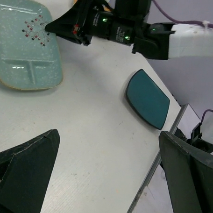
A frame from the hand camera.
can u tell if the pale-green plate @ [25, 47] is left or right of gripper Left
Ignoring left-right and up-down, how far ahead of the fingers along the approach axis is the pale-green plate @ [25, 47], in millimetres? 278 millimetres
